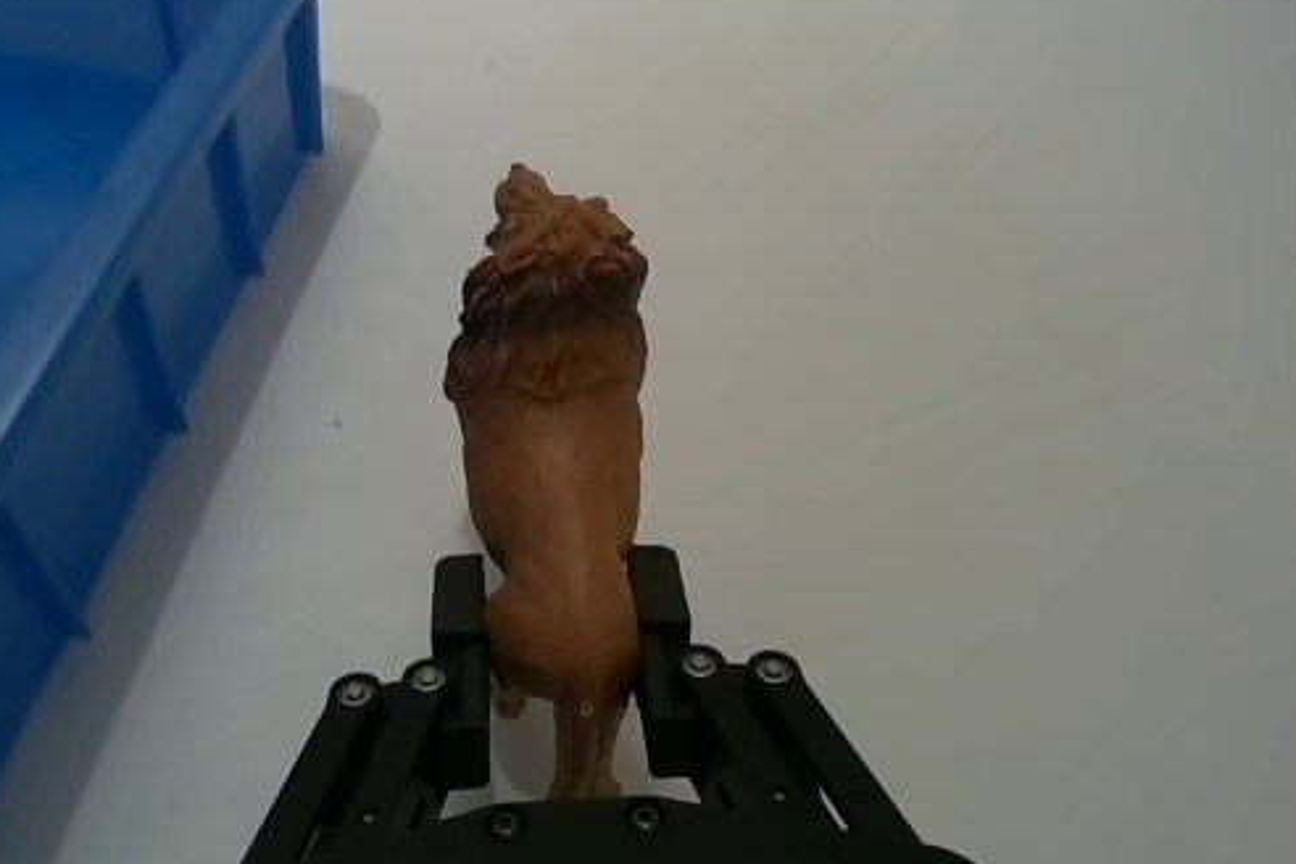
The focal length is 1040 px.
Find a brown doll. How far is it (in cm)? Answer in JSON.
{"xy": [546, 356], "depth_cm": 16.7}
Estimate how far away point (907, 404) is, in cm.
25.6
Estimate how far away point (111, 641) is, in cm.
19.7
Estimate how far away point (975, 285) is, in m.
0.284
